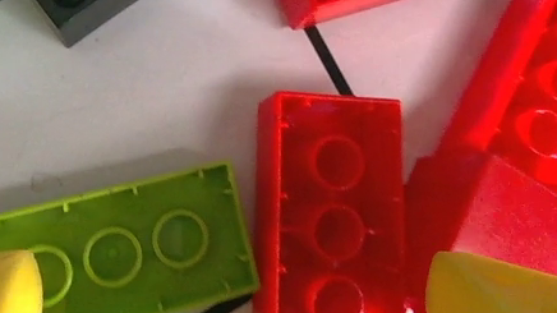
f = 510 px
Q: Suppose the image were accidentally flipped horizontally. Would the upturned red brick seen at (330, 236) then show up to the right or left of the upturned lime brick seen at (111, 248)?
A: left
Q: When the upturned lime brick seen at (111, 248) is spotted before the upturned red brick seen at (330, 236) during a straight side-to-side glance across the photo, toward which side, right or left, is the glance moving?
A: right
